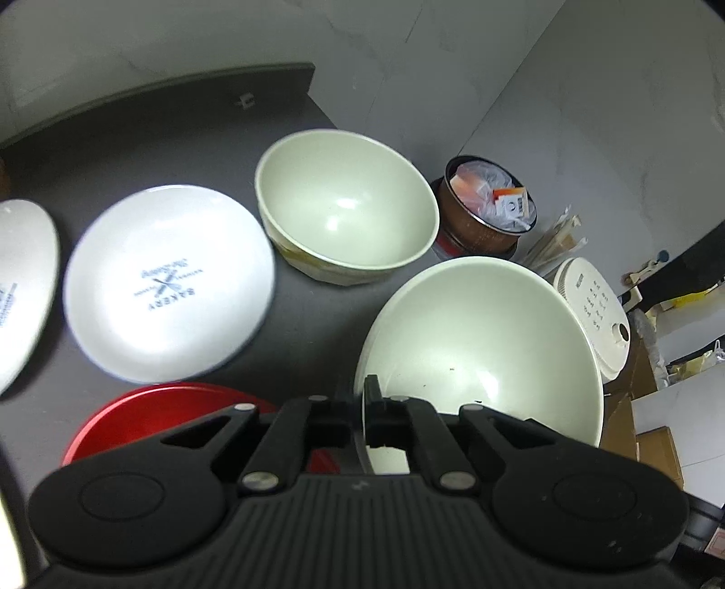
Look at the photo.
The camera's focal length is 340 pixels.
| white plate (x, y) | (168,286) |
| large cream bowl (x, y) | (480,344) |
